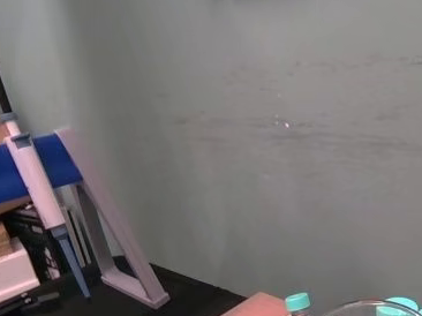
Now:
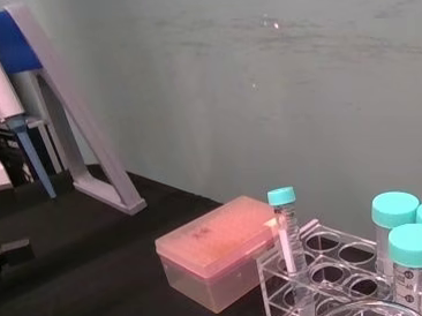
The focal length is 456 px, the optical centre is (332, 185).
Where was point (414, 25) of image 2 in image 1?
[411, 127]
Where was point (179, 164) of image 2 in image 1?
[195, 248]
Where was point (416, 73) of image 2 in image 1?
[416, 167]
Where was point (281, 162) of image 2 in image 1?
[294, 247]
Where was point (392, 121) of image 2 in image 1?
[396, 210]
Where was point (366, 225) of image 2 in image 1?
hidden
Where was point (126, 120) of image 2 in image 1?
[145, 207]
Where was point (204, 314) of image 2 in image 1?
out of view
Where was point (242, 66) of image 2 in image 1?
[256, 159]
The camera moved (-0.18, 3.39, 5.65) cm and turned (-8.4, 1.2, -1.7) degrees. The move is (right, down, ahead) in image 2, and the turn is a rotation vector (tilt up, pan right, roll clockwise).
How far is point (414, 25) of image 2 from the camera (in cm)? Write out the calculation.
In image 1: (411, 127)
Lens distortion: small
With the camera's turn undone = (411, 127) rotated by (8.4, -1.2, 1.7) degrees = (406, 60)
Parallax in y = 60 − 25 = 35 px
Pixels from centre = 60 − 185 = -125 px
Depth = (focal length × move down − pixels from centre × move ahead) / parallax = (456 × 3.39 − (-125) × 5.65) / 35 = (1545.84 − (-706.25)) / 35 = 2252.09 / 35 = 64.3 cm
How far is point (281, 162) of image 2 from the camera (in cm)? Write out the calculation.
In image 1: (294, 247)
Lens distortion: small
With the camera's turn undone = (294, 247) rotated by (8.4, -1.2, 1.7) degrees = (284, 179)
Parallax in y = 179 − 162 = 17 px
Pixels from centre = 179 − 185 = -6 px
Depth = (focal length × move down − pixels from centre × move ahead) / parallax = (456 × 3.39 − (-6) × 5.65) / 17 = (1545.84 − (-33.9)) / 17 = 1579.74 / 17 = 92.9 cm
